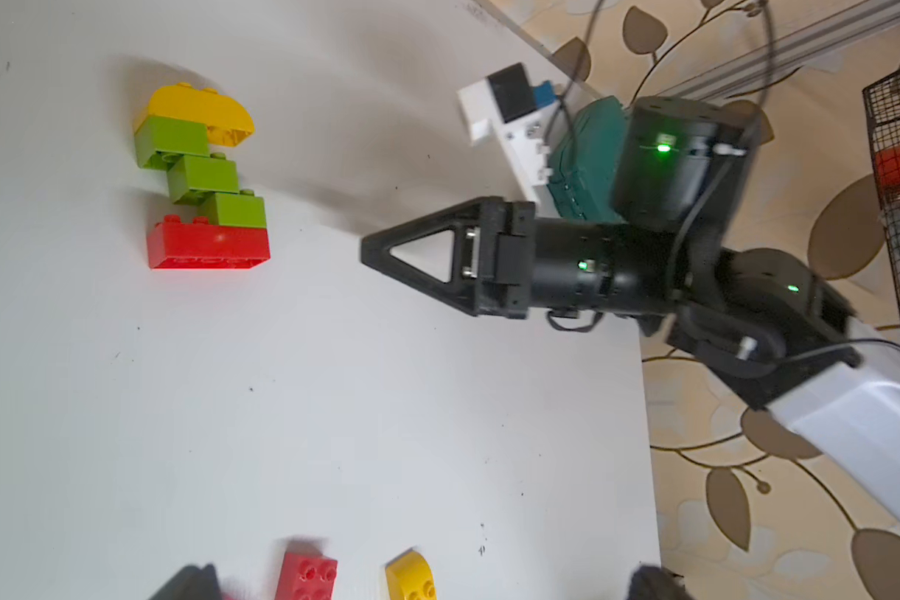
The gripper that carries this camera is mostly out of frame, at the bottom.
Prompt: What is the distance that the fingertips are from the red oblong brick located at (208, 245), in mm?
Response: 254

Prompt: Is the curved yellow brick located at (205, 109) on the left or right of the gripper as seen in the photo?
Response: left

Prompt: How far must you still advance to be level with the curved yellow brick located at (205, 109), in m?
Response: 0.264

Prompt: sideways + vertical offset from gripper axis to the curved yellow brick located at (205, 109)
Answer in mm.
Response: left by 135, up by 55

